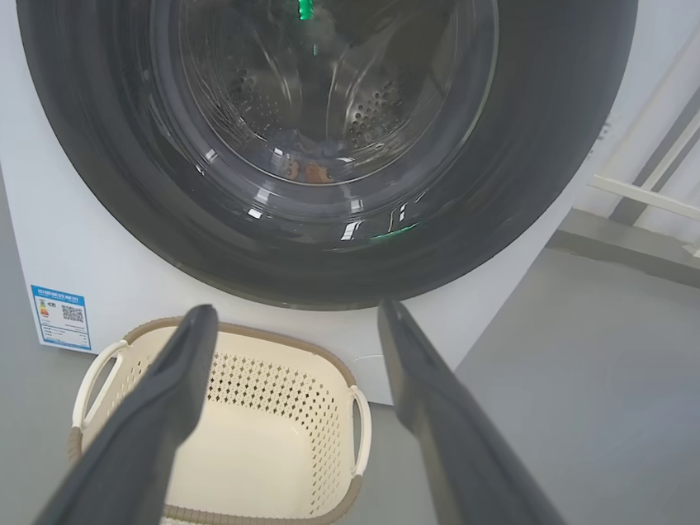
Taking 0.3 metres as the threshold, is pixel (111, 236) beyond it from the camera?
yes

Which sits closer to the camera, pixel (664, 211) or the perforated steel drum located at (375, 111), in this frame?
perforated steel drum located at (375, 111)

how far away is the clothes located at (309, 171) from the camera in this shot
I need it in m.
0.411

I want to know how far the perforated steel drum located at (375, 111) is from pixel (633, 335). I need it in m.
0.987

Estimate the camera's range to pixel (633, 335). I need it in m.
1.040

